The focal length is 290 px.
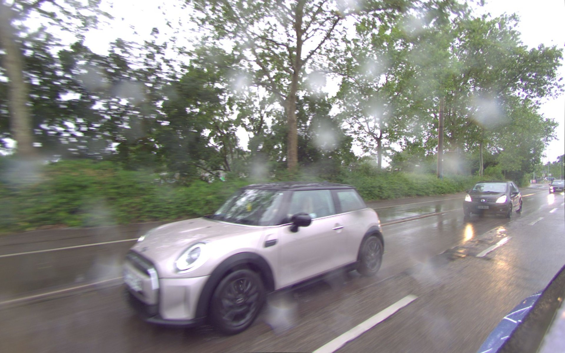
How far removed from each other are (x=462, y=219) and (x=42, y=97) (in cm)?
1483

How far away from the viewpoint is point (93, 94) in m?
10.5

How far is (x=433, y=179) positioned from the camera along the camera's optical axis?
23725 mm

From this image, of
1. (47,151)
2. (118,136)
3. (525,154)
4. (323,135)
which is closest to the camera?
(47,151)

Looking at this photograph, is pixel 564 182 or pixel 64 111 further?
pixel 564 182

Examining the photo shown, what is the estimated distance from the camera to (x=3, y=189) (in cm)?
674

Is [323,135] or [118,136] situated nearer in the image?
[118,136]

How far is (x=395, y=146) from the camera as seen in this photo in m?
21.0

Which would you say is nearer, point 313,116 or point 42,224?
point 42,224

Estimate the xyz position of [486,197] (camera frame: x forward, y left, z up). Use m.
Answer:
(11.49, -8.17, -0.91)

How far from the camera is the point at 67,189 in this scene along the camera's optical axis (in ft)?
24.7

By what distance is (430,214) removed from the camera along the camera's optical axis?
12112mm

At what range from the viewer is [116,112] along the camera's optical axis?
33.0 feet

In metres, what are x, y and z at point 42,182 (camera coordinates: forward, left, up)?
(7.43, 6.00, -0.23)

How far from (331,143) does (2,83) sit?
41.4ft

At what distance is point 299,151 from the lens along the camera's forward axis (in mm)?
15955

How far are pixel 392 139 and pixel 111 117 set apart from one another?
1633cm

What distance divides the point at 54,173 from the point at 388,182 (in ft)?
54.7

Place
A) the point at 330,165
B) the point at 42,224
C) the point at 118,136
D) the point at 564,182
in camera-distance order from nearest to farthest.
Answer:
the point at 42,224, the point at 118,136, the point at 330,165, the point at 564,182

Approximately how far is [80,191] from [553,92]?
3645cm

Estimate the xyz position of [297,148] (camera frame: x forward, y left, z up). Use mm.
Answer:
(15709, -1031, 1280)

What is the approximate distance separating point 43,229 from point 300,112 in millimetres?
12115

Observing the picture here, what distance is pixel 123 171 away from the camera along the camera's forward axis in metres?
8.77
